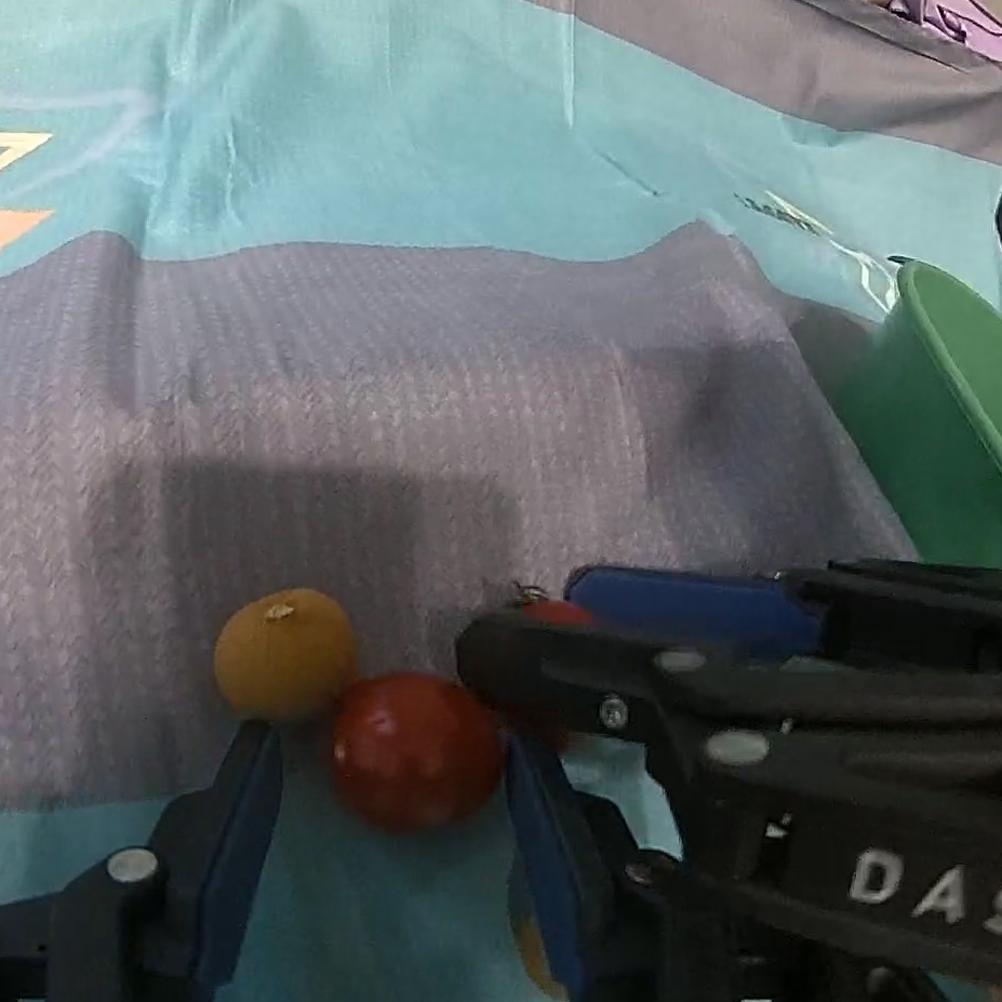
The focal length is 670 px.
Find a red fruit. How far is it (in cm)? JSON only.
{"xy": [416, 752], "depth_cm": 10.5}
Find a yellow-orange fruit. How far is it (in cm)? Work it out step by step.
Pixel: (284, 653)
Edge pixels: (218, 689), (351, 627)
Apparent size = sqrt((351 - 218)**2 + (689 - 627)**2) = 147 px
Physical size ~ 2.7 cm
Depth = focal length * physical size / apparent size = 670 * 2.7 / 147 = 12.3 cm
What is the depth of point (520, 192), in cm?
25.3
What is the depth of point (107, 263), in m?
0.155
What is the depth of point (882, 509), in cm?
16.2
